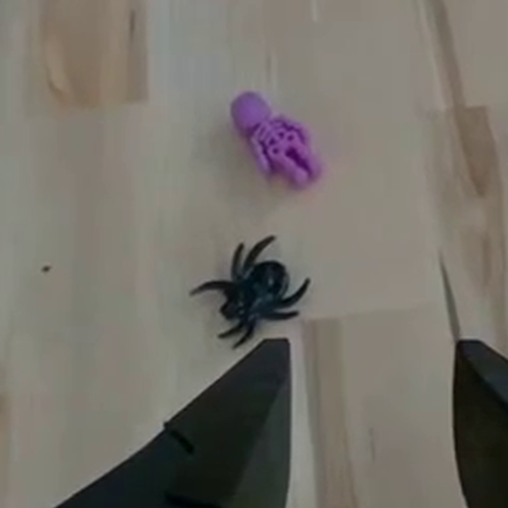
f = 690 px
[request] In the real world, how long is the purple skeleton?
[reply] ~3.5 cm
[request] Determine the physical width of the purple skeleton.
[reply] ~1.8 cm
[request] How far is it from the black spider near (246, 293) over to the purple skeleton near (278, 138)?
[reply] ~4.8 cm
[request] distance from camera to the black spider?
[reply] ~20.5 cm
